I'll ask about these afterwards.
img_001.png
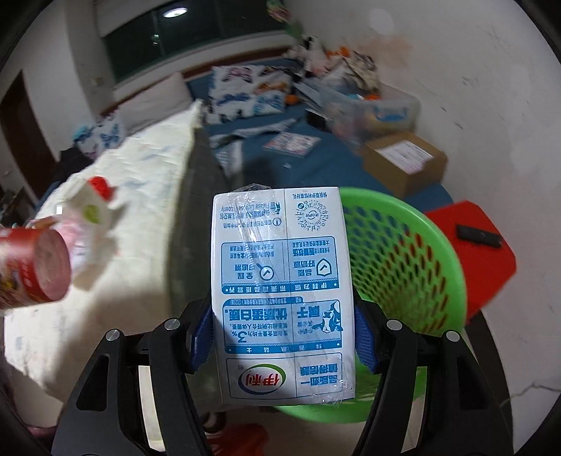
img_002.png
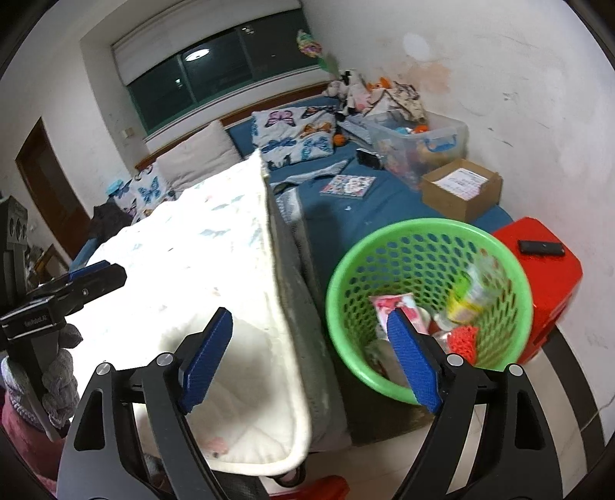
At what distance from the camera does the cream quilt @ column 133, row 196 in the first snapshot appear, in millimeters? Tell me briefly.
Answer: I'd estimate 293 mm.
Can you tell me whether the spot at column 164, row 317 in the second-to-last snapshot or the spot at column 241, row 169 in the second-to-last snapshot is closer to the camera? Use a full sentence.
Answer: It's the spot at column 164, row 317 in the second-to-last snapshot.
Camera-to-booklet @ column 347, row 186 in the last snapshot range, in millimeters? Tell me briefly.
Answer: About 1018 mm from the camera.
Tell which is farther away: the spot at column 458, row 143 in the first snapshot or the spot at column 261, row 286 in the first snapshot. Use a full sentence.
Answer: The spot at column 458, row 143 in the first snapshot is the more distant one.
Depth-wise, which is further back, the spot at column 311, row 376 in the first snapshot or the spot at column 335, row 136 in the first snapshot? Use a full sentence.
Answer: That's the spot at column 335, row 136 in the first snapshot.
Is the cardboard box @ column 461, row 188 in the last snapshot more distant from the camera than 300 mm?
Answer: Yes.
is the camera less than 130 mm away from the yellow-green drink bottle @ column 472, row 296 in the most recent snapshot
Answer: No.
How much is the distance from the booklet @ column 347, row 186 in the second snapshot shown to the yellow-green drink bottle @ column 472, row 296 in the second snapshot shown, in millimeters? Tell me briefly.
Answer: It comes to 804 mm.
